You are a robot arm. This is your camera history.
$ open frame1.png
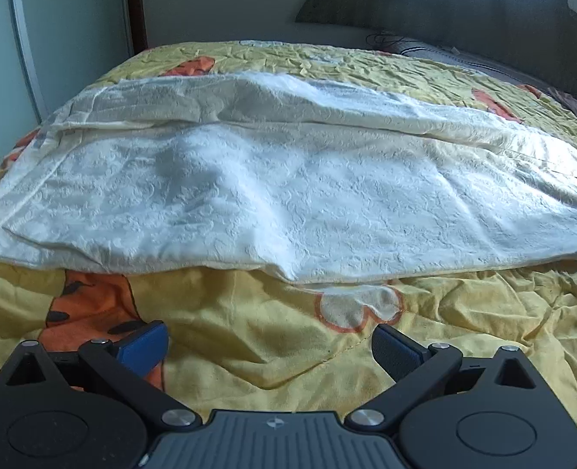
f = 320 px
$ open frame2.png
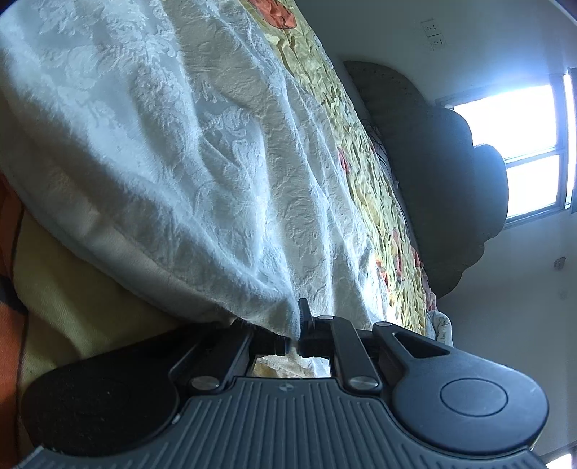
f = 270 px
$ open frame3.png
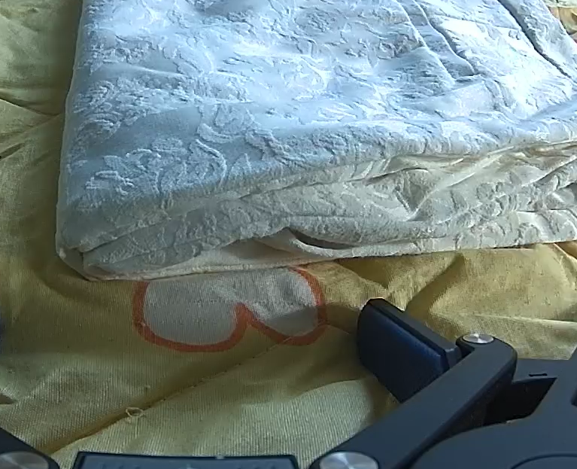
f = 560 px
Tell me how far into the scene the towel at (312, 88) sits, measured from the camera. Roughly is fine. Close to 0.20m.
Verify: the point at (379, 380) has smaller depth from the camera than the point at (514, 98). Yes
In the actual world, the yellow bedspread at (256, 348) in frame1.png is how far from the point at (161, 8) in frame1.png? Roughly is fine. 1.64m
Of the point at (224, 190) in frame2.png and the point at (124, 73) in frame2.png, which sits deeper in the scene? The point at (224, 190) in frame2.png, it's more distant.
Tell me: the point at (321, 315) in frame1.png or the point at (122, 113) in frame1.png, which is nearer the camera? The point at (321, 315) in frame1.png, by the look of it.
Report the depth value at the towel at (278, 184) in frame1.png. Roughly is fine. It's about 0.25m away.
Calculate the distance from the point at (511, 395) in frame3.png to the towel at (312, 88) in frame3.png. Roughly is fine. 0.14m or so.
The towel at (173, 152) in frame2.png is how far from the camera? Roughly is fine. 0.08m from the camera.
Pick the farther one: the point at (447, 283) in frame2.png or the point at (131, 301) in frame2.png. The point at (447, 283) in frame2.png lies farther out.
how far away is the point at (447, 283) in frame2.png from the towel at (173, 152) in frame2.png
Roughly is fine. Around 2.52m.
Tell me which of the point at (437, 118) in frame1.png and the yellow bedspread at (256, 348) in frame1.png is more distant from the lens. The point at (437, 118) in frame1.png, it's more distant.
